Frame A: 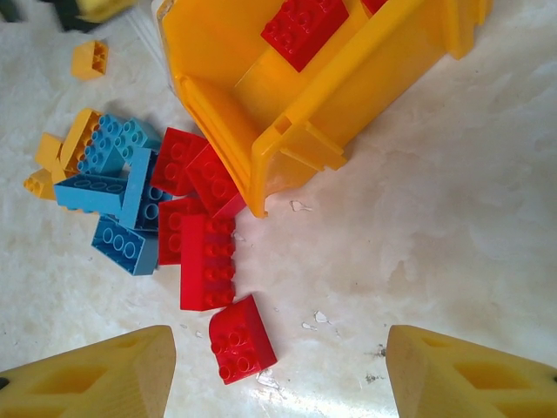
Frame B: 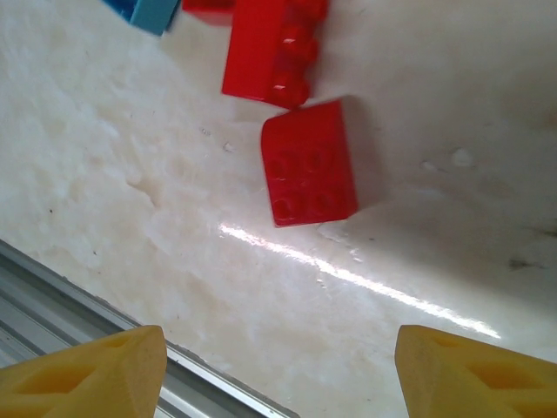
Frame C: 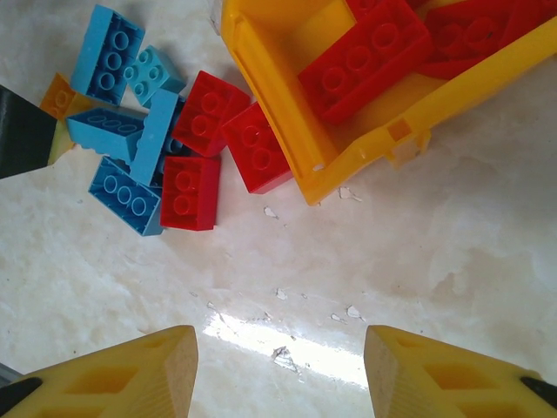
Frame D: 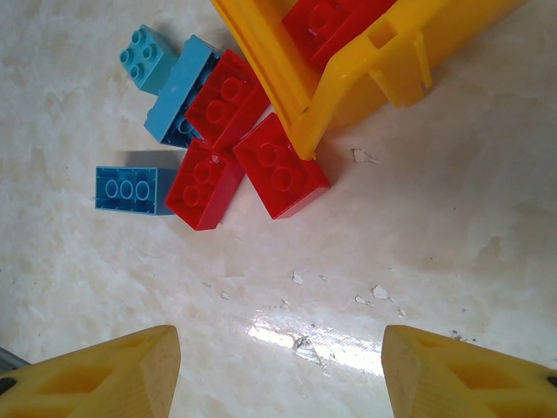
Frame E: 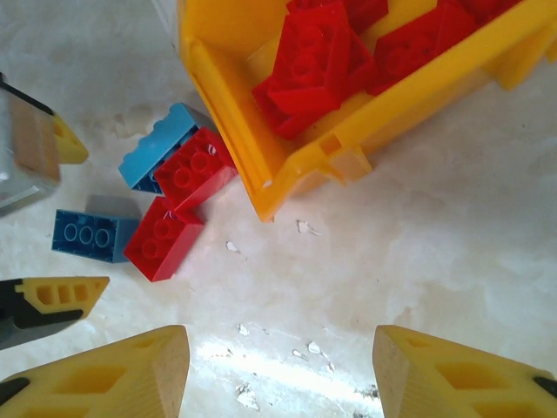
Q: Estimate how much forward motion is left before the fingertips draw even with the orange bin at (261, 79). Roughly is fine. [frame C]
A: 5 inches
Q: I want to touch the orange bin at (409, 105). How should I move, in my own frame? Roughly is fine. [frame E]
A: 2 inches to the right; 2 inches up; 2 inches forward
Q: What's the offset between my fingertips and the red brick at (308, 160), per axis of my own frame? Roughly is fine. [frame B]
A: 0 inches to the right; 1 inch up; 2 inches forward
